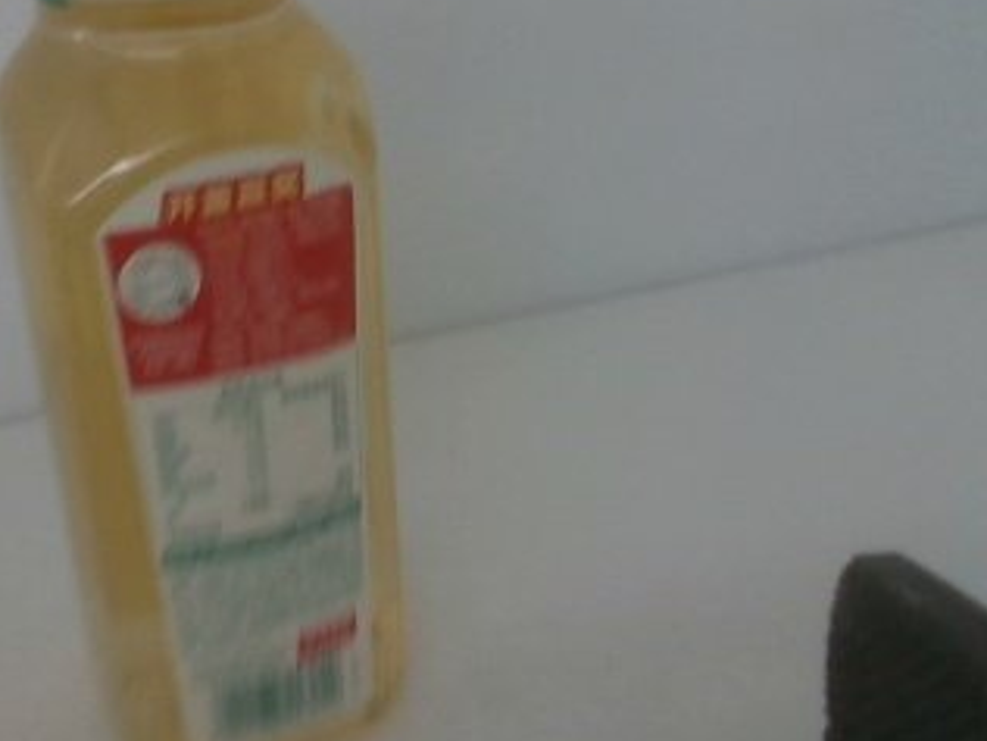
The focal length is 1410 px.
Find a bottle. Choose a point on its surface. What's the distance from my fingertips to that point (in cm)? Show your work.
Where the fingertips would meet: pixel (394, 683), depth ~ 11.9 cm
Bottle: pixel (176, 98), depth ~ 21.0 cm
Forward = object depth - fingertip depth = 21.0 - 11.9 = 9.1 cm
Right of the fingertips ~ -2.9 cm
Down from the fingertips ~ -6.3 cm
Distance = sqrt(forward**2 + right**2 + down**2) = sqrt(9.1**2 + (-2.9)**2 + (-6.3)**2) = 11.4 cm
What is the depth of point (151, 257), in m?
0.216
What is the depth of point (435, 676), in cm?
31.2
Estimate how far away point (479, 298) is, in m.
0.439
